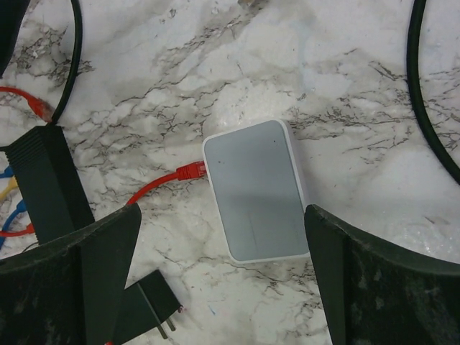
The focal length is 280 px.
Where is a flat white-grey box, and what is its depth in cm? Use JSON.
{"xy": [254, 190], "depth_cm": 21.1}
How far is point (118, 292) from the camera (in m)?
0.121
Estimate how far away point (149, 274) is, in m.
0.271
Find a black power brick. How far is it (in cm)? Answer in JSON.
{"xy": [43, 180], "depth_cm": 29.6}
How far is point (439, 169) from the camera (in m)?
0.183
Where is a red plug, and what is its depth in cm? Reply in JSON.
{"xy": [190, 170], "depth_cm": 23.7}
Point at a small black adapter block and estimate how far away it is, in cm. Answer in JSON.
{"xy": [147, 309], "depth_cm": 25.4}
